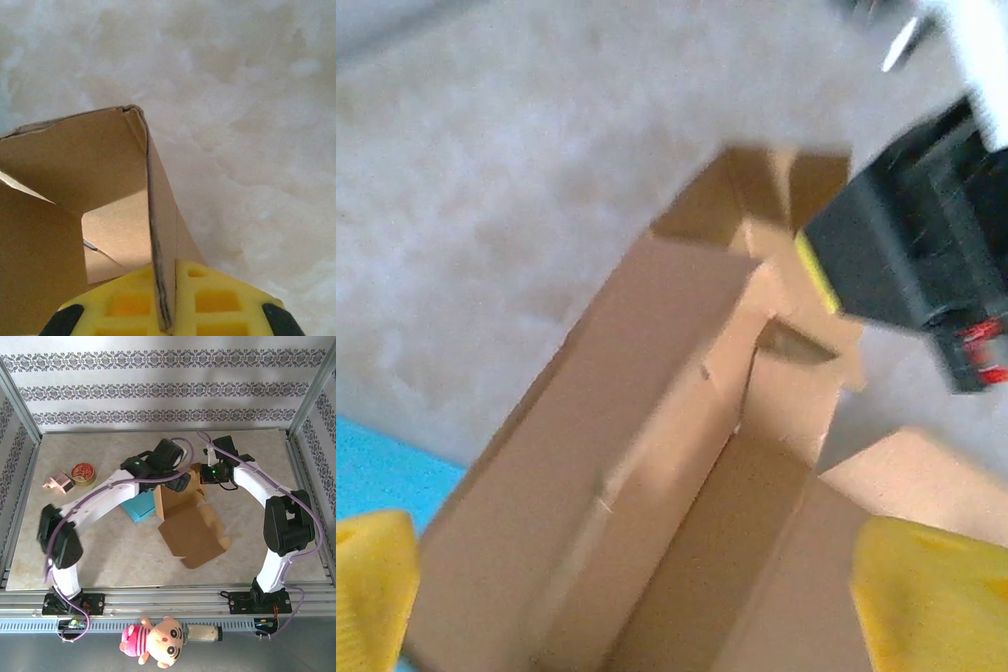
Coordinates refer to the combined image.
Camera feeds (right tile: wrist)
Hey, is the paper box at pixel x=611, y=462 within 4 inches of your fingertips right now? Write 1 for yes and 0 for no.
1
